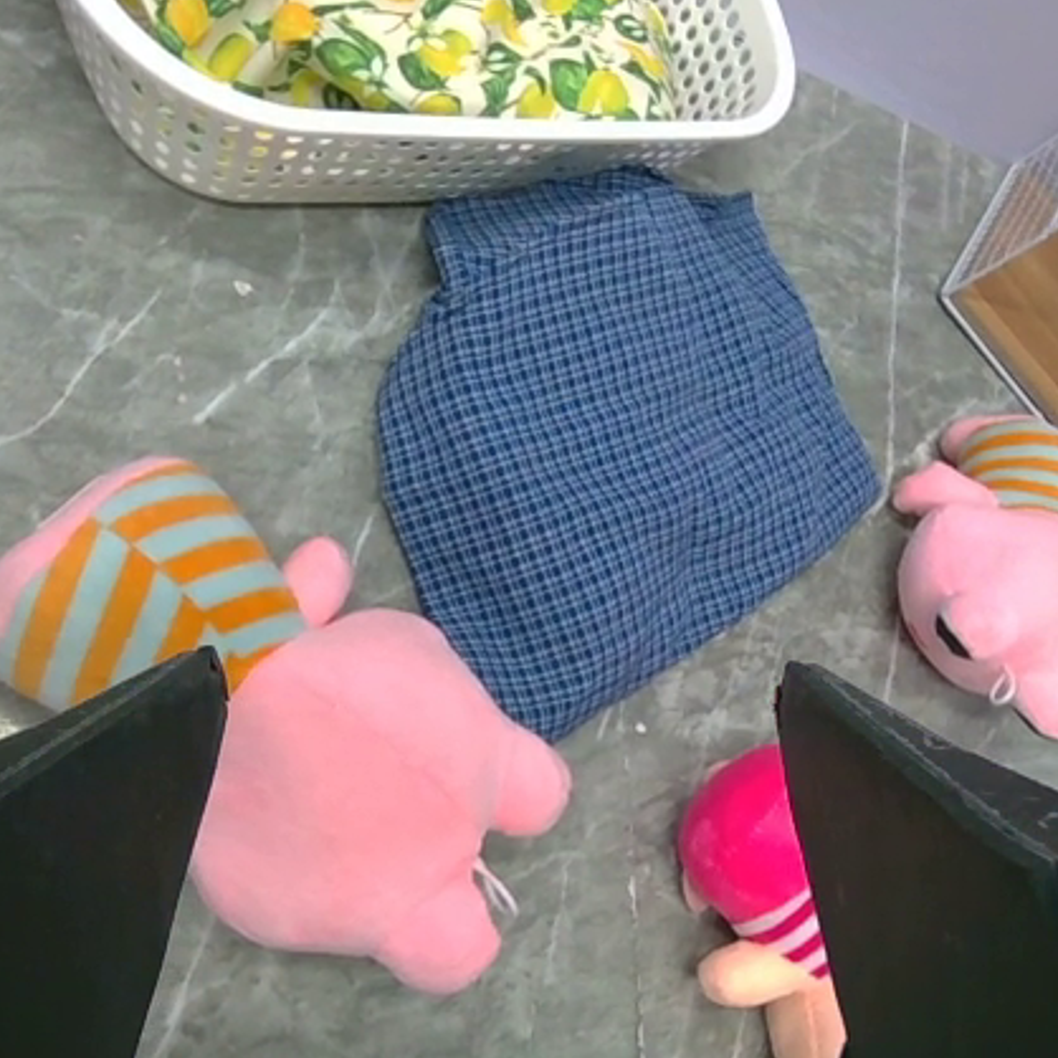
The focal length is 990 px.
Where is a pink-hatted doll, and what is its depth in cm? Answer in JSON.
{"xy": [740, 859], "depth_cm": 39.1}
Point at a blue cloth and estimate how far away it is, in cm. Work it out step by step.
Position in the image: (623, 454)
Edges: (483, 198), (705, 642)
Size in the image = √((705 − 483)² + (642 − 198)²) = 496 px
Actual size ≈ 22.9 cm
Distance = focal length × actual size ÷ size in the image = 990 × 22.9 ÷ 496 = 45.7 cm
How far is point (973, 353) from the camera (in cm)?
66.1
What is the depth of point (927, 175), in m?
0.698
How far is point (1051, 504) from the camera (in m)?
0.534
